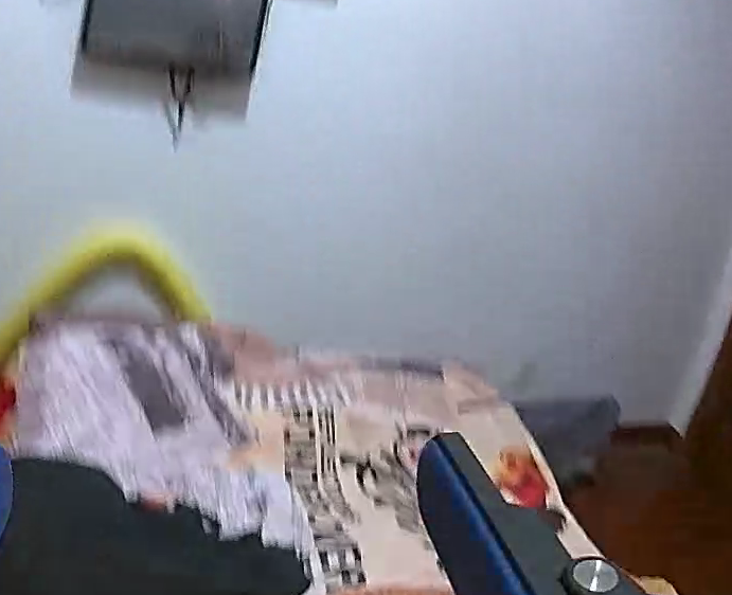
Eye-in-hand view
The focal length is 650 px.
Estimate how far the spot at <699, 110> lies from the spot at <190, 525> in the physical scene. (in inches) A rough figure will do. About 79 inches.
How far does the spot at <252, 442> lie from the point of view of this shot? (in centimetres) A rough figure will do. About 78 centimetres.
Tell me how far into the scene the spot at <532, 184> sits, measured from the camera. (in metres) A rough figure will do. About 1.78 metres.
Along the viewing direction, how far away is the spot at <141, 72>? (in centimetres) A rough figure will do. About 134 centimetres.
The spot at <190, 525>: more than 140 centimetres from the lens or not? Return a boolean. False
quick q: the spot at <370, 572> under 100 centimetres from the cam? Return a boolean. True
